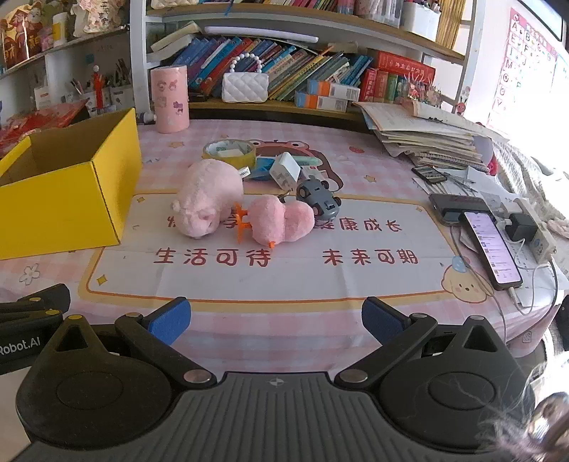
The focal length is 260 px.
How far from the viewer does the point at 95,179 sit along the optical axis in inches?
9.03

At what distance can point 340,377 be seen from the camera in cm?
5.6

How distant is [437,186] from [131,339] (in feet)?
1.931

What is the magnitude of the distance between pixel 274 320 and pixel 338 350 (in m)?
0.068

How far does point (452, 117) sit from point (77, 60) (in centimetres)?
127.2

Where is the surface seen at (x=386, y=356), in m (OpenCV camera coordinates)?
(0.031, 0.033, 0.063)

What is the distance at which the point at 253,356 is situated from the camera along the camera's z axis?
0.710 ft

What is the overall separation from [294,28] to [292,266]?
2.434ft

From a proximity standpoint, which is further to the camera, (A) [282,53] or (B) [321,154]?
(A) [282,53]

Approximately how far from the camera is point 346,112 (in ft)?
2.213

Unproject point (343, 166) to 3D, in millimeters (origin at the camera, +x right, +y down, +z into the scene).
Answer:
(135, -136, 497)

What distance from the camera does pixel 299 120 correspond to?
2.270ft

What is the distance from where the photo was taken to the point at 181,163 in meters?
0.458

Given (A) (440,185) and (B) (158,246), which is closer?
(B) (158,246)

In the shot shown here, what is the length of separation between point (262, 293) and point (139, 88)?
669 millimetres

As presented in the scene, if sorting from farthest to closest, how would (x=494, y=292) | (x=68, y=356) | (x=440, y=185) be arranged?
(x=440, y=185), (x=494, y=292), (x=68, y=356)

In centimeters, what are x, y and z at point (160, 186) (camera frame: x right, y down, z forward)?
(-18.2, -7.9, 39.5)

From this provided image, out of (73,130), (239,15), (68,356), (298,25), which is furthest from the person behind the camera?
(298,25)

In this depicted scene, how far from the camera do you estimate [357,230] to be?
355 millimetres

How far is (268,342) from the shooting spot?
0.746ft

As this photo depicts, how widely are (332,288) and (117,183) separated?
29.5 cm

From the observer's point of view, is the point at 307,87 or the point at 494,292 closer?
the point at 494,292

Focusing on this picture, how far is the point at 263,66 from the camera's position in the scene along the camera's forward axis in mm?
631
